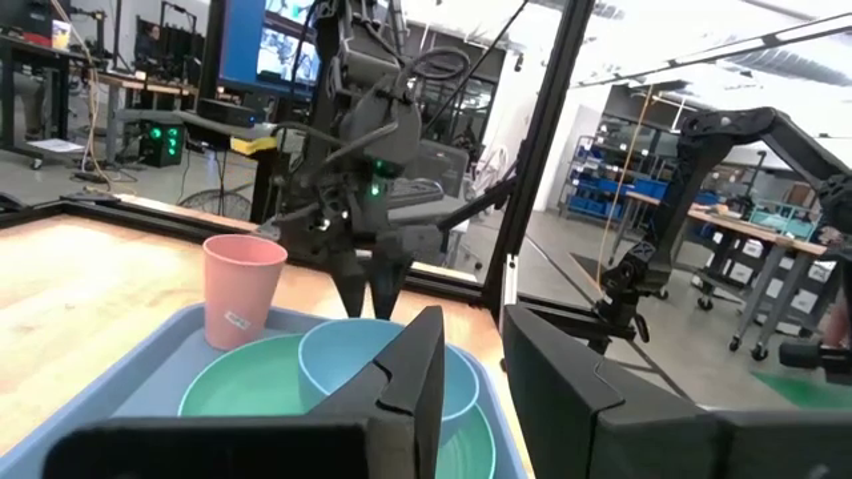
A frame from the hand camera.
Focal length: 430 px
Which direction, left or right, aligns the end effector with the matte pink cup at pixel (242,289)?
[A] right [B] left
B
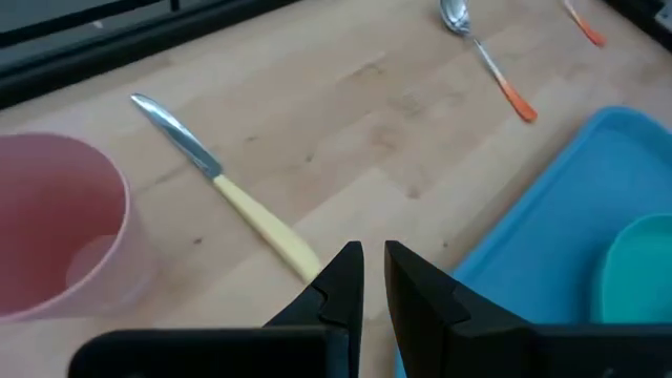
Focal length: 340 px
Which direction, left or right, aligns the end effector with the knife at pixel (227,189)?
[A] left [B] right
A
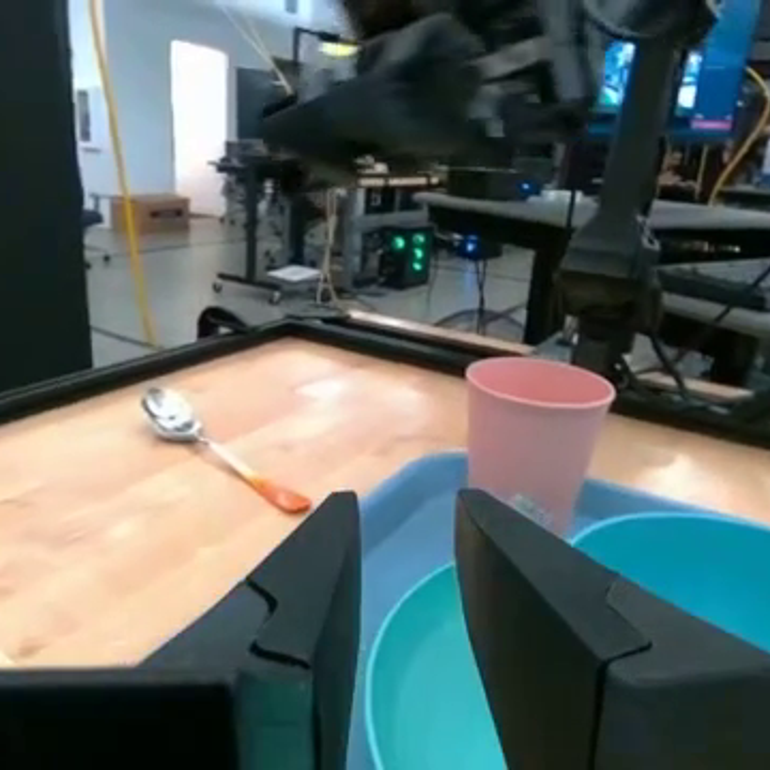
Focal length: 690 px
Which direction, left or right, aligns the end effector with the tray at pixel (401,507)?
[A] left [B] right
B
